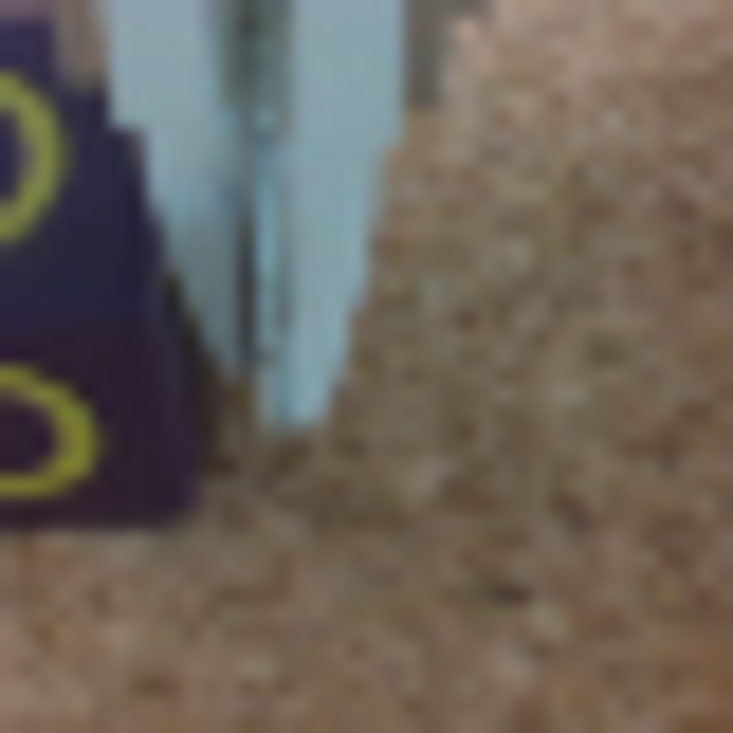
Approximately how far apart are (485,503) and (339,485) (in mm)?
14

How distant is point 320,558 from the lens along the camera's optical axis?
0.605ft

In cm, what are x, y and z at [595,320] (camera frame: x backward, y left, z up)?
(-19.8, -2.3, 0.5)

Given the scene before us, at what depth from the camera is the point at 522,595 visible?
182 millimetres

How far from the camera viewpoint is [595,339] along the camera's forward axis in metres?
0.197

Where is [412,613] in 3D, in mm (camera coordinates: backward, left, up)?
(-181, -4, -23)

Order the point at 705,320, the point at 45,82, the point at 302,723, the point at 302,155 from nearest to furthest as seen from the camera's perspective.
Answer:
the point at 302,723
the point at 705,320
the point at 302,155
the point at 45,82

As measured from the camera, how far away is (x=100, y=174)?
0.234m

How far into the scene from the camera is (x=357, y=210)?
8.88 inches

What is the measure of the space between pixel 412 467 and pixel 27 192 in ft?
0.230

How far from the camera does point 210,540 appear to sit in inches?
7.30

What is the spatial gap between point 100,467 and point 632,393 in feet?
0.303

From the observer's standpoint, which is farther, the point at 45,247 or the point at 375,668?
the point at 45,247

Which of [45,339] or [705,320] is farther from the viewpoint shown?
[45,339]

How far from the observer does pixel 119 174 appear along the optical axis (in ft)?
0.770

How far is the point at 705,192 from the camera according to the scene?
0.207m

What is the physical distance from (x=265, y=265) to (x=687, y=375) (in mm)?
65

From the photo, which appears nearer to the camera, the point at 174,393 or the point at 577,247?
the point at 577,247

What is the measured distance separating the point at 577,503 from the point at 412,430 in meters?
0.018

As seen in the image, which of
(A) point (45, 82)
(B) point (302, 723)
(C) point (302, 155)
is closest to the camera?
(B) point (302, 723)

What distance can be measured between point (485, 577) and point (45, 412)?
0.083 meters

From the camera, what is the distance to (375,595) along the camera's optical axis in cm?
18.2

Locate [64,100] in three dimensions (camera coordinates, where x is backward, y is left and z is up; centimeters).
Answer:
(-23.9, 3.8, 3.3)
